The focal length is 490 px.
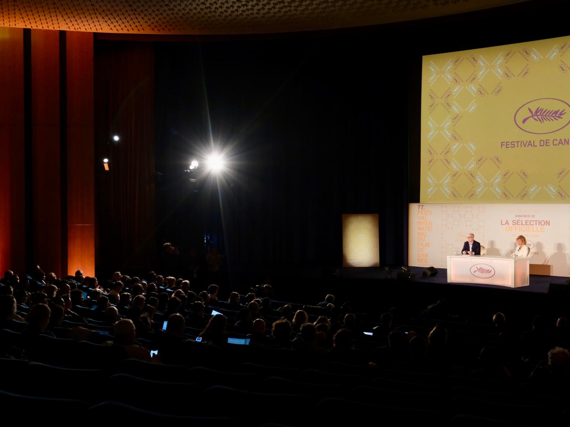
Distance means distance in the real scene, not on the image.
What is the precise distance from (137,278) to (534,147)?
892 cm

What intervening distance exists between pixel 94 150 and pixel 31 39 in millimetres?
3125

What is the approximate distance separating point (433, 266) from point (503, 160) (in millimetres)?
3238

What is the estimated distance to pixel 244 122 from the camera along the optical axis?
1475cm

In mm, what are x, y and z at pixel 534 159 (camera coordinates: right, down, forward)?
(5615, -1221, 10881)

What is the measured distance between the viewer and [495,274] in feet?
31.6

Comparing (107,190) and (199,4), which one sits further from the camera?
(107,190)

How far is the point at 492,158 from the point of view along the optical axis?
1143cm

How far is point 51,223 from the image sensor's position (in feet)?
39.2

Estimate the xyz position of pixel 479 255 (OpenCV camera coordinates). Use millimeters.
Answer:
(4168, 900, 10403)

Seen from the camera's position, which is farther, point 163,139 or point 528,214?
point 163,139

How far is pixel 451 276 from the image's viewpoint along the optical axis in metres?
10.2

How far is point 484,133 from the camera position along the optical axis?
1157 cm

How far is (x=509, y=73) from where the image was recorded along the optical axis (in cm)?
1123

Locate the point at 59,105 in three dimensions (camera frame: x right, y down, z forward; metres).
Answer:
(-5.56, -2.68, 12.02)

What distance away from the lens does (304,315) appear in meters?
5.69

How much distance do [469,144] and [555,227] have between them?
2.71 metres

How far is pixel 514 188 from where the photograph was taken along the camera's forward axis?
36.5ft

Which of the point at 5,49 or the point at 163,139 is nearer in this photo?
the point at 5,49

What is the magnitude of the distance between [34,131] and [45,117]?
450 mm

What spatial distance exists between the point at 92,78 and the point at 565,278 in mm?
12184
